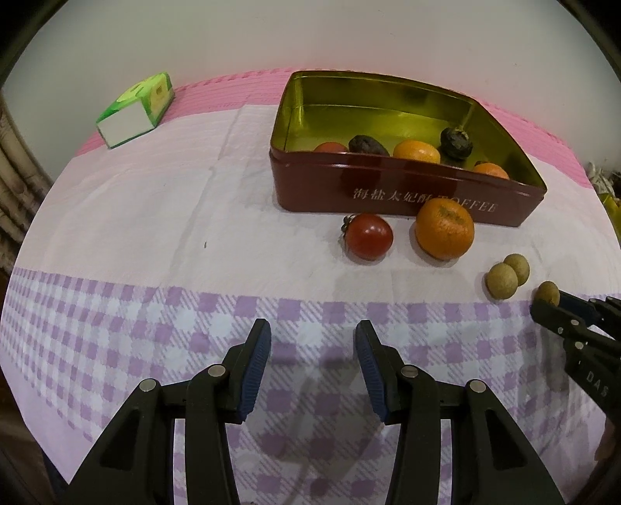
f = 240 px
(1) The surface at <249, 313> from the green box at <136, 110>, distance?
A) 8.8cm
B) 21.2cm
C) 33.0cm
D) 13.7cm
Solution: C
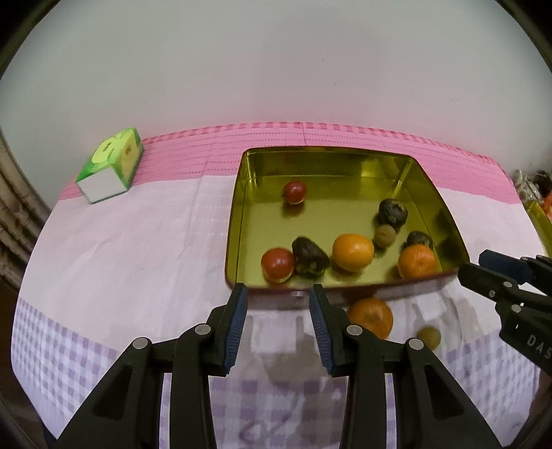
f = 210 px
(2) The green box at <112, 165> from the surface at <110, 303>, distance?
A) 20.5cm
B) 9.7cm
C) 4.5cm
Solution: A
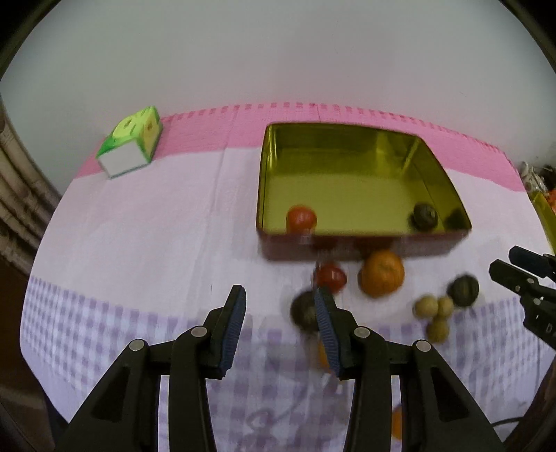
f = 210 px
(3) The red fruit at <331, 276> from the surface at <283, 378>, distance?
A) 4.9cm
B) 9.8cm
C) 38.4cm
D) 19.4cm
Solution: B
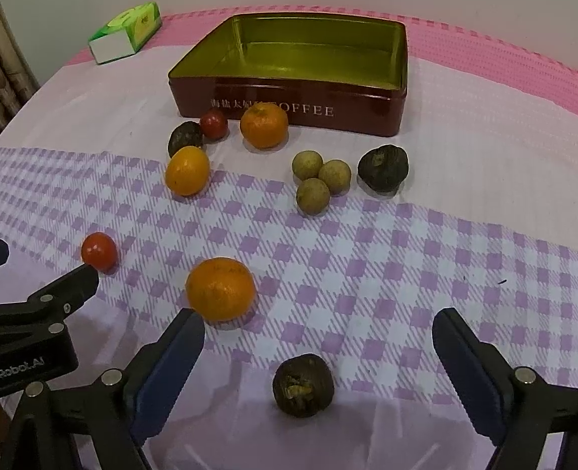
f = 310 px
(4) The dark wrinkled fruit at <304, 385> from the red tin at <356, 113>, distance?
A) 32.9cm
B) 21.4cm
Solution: B
